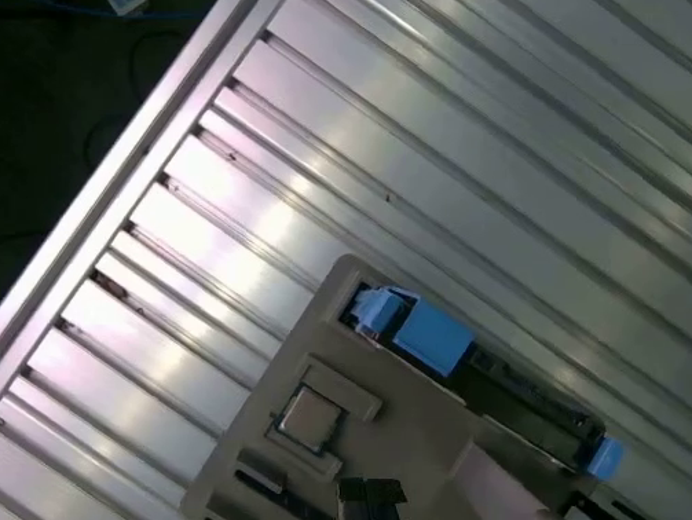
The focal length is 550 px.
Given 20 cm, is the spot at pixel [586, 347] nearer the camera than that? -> Nope.
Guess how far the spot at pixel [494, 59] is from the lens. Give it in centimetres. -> About 38.7 cm.
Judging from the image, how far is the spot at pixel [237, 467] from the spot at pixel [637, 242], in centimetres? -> About 31.0 cm.
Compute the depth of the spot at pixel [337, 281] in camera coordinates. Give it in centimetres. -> About 36.3 cm.
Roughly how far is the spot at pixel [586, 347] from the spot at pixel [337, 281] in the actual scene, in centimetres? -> About 18.0 cm.
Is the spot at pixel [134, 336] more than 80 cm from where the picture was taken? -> Nope.
